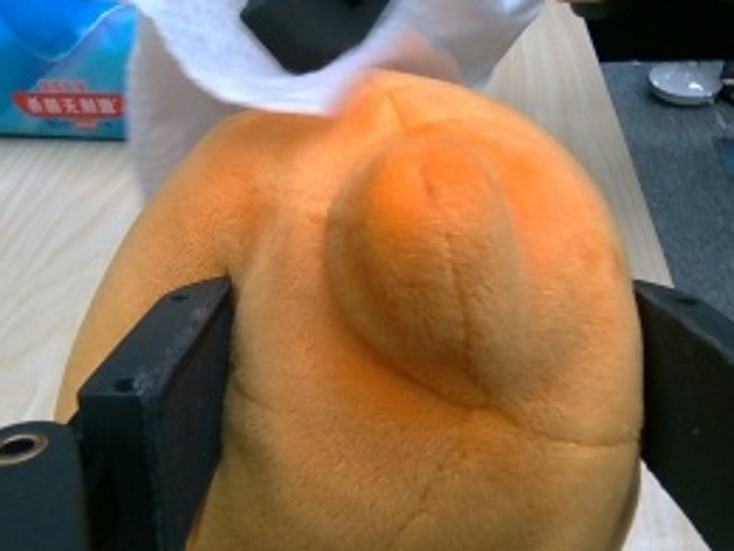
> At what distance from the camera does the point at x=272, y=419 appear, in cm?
7.8 centimetres
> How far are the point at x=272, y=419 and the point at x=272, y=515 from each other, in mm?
12 millimetres
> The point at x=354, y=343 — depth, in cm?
7.9 centimetres
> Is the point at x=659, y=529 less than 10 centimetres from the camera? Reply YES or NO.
NO
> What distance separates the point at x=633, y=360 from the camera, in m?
0.079 metres
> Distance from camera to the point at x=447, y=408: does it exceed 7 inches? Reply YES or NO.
NO
